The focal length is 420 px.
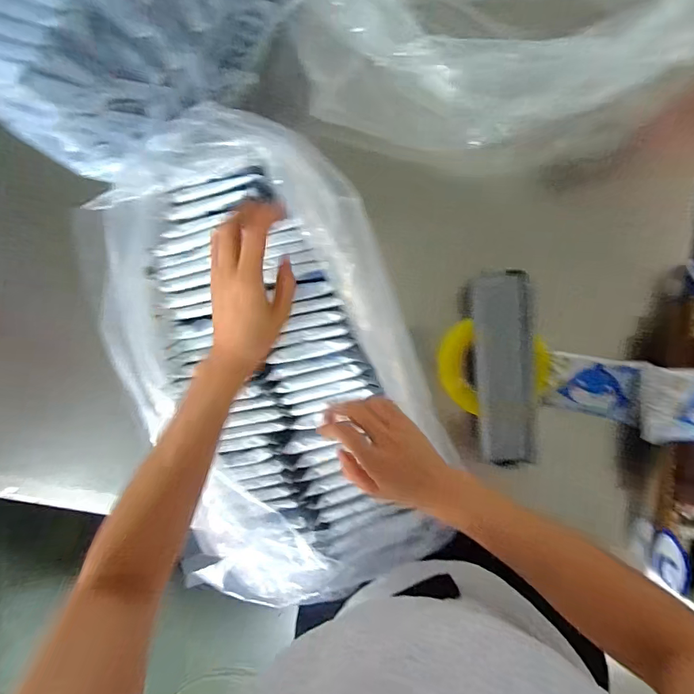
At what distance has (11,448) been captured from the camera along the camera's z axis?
835 millimetres

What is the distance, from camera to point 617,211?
2.078 ft

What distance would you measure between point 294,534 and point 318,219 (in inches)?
15.63

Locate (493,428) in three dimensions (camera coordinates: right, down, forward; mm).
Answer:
(184, 102, 524)

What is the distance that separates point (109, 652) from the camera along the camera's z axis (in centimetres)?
29.8

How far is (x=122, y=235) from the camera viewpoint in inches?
21.93

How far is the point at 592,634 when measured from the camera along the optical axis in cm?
32.2

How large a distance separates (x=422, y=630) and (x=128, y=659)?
22.2 centimetres

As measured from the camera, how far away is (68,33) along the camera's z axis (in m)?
0.40

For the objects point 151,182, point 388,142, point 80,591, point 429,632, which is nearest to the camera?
point 429,632

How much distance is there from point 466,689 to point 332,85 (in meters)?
0.68

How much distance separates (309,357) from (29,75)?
15.35 inches

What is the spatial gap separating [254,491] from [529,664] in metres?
0.40

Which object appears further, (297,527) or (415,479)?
(297,527)

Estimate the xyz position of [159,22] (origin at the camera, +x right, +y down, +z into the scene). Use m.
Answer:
(-0.208, -0.360, 0.461)

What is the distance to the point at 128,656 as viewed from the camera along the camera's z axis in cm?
30.7

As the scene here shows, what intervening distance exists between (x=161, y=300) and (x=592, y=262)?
66.8 cm

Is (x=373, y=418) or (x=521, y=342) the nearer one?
(x=373, y=418)

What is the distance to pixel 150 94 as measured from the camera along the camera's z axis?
1.644 feet

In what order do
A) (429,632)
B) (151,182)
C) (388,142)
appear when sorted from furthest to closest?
(388,142)
(151,182)
(429,632)

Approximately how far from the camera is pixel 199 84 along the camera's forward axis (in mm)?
546

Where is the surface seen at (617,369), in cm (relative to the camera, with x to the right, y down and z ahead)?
(36.5, 3.0, 56.2)

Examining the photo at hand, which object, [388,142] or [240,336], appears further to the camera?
[388,142]
